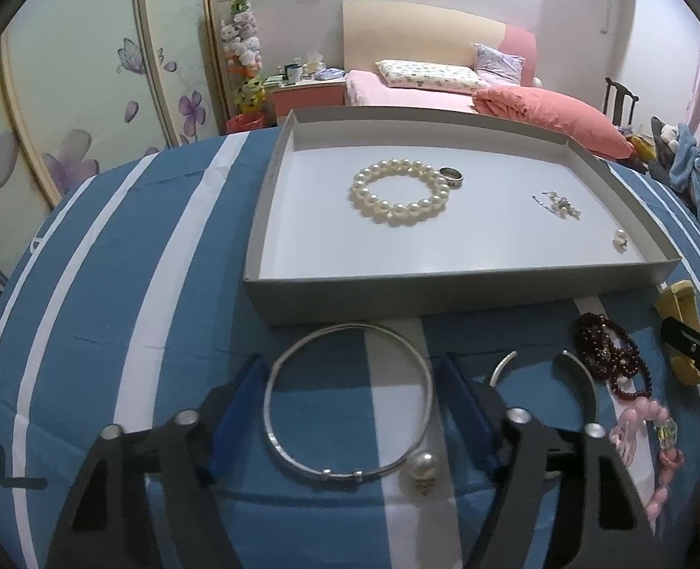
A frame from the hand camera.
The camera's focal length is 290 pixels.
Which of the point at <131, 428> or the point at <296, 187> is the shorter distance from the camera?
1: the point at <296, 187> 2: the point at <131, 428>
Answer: 2: the point at <131, 428>
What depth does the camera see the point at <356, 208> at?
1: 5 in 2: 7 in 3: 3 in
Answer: 2: 7 in
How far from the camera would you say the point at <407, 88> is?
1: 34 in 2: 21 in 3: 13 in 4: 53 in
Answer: 4: 53 in
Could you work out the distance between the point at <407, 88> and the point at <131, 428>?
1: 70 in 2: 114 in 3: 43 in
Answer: 1: 70 in
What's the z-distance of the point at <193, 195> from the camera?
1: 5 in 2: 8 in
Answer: 2: 8 in
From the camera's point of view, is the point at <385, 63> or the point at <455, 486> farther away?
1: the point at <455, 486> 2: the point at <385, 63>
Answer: 2: the point at <385, 63>
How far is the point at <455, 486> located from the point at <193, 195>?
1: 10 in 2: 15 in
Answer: 1: 10 in
